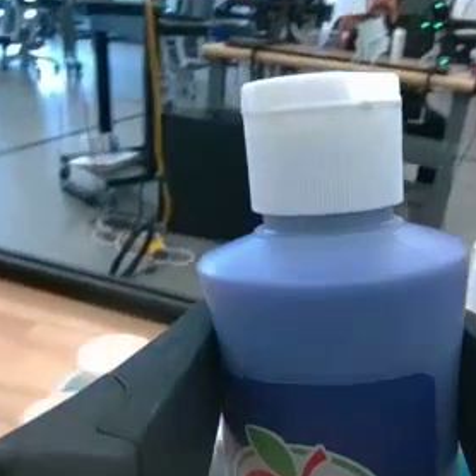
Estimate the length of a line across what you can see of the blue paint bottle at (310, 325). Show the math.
Real span: about 4.1 cm
Opposite edges: (214, 328), (462, 322)
Apparent span = sqrt((462 - 214)^2 + (328 - 322)^2) = 248 px
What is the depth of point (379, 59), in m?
2.465
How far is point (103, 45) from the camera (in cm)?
289.1
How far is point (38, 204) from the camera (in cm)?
273.4
